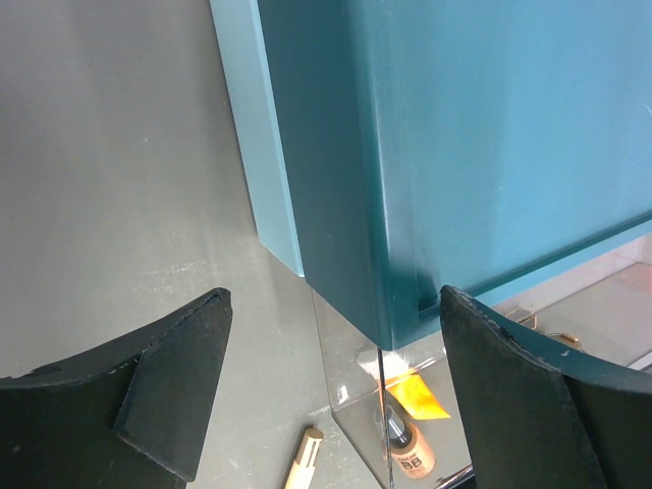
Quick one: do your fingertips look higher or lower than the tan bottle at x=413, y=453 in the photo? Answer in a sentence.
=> The fingertips are higher in the photo.
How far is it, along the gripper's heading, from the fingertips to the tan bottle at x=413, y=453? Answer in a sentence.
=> Along the gripper's pointing direction, the tan bottle at x=413, y=453 lies ahead of the fingertips by 10 mm.
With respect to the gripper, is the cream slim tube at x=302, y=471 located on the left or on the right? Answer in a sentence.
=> Compared with the jaws, the cream slim tube at x=302, y=471 is off to the left.
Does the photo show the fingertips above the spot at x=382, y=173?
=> No.
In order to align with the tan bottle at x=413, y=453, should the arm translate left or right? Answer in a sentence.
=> To line up with the tan bottle at x=413, y=453, the gripper must shift right.
